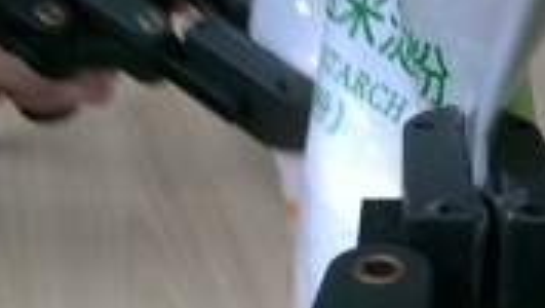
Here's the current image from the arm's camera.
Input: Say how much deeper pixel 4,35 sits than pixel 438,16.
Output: Roughly 7.6 centimetres
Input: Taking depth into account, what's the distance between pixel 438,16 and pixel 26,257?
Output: Roughly 26.1 centimetres
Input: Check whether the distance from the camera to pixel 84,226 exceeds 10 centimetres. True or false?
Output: True
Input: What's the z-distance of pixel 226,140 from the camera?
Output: Roughly 32.0 centimetres
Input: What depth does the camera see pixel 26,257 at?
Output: Roughly 31.9 centimetres
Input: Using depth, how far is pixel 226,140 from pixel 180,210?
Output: Roughly 4.0 centimetres
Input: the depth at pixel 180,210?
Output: Roughly 30.2 centimetres
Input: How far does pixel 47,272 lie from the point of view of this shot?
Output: Roughly 30.8 centimetres
